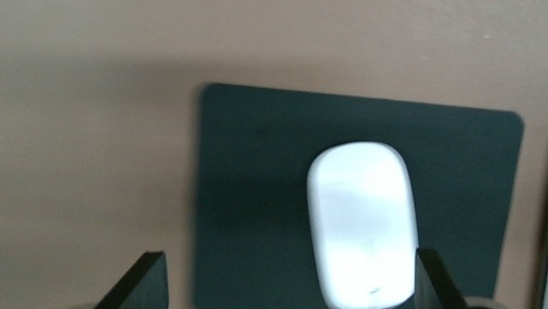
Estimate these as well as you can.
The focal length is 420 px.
I need to know whether the mouse is less than 200 mm from the hand's fingertips.
yes

